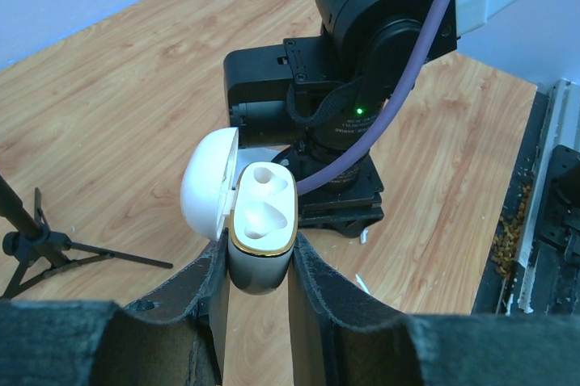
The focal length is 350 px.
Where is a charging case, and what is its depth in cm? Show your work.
Position in the image: (256, 207)
Edge pixels: (198, 145), (288, 262)
Span in pixels = sqrt((288 - 198)^2 + (262 - 145)^2) = 148 px
True span: about 4.9 cm
Distance from the camera = focal length * true span / span in pixels = 350 * 4.9 / 148 = 11.6 cm
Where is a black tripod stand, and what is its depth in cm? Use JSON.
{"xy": [35, 242], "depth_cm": 29.7}
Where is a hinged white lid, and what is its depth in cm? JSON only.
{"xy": [206, 194], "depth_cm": 10.5}
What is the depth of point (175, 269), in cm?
37.2
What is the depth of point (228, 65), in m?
0.234
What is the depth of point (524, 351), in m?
0.032
